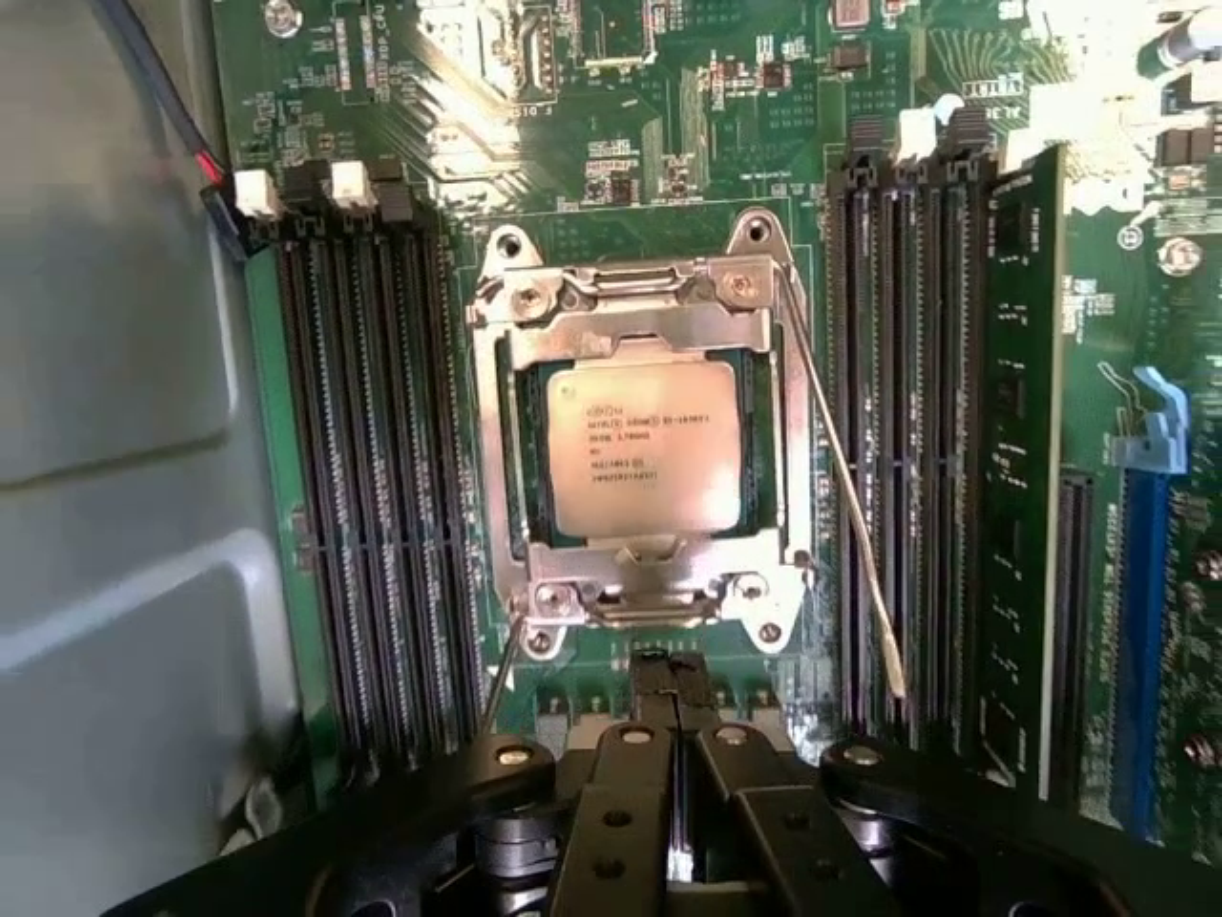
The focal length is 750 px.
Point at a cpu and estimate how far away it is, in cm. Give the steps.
Position in the image: (646, 447)
Endpoints: (547, 451), (739, 441)
Span in pixels = sqrt((739 - 547)^2 + (451 - 441)^2) = 192 px
Real span ≈ 4.3 cm
Distance = focal length * real span / span in pixels = 750 * 4.3 / 192 = 16.8 cm
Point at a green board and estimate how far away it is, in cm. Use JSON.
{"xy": [629, 117], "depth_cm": 16.6}
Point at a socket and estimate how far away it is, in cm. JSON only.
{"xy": [503, 476], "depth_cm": 17.6}
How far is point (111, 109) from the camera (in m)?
0.136
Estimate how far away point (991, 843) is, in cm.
8.3
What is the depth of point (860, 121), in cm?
14.7
